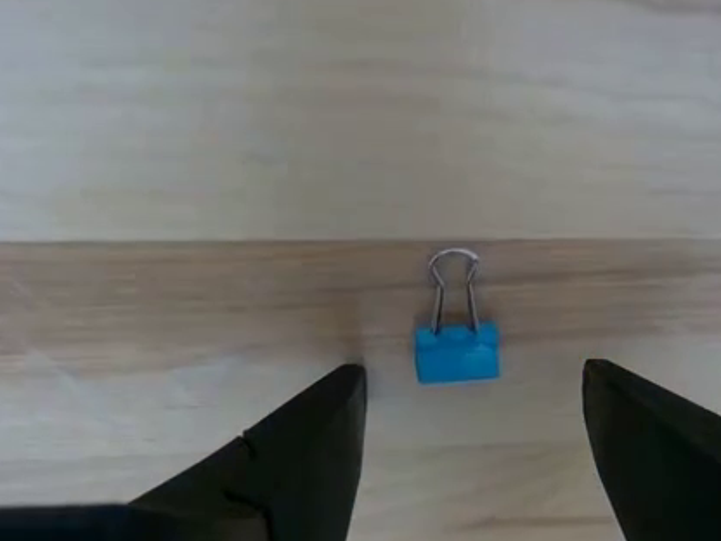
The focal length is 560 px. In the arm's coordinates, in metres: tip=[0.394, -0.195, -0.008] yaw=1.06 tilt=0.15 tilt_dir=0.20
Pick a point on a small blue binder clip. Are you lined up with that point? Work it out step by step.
Small blue binder clip: pixel (456, 347)
Going straight down, the gripper lands at: (469, 379)
Gap right in the image ≈ -0.004 m
Gap up in the image ≈ 0.011 m
Image right, in the arm's axes = (cos(yaw), sin(yaw)) = (cos(1.06), sin(1.06)) = (0.489, 0.872)
Image up, in the arm's axes = (-sin(yaw), cos(yaw)) = (-0.872, 0.489)
Move = gap right * image right + gap up * image up = -0.004 * (0.489, 0.872) + 0.011 * (-0.872, 0.489) = (-0.012, 0.002) m
New position = tip + move = (0.394, -0.195) + (-0.012, 0.002) = (0.382, -0.193) m
Length of the move = sqrt((-0.012)^2 + 0.002^2) = 0.012 m
Lined up (within 0.02 m)? 0.012 < 0.02, so yes
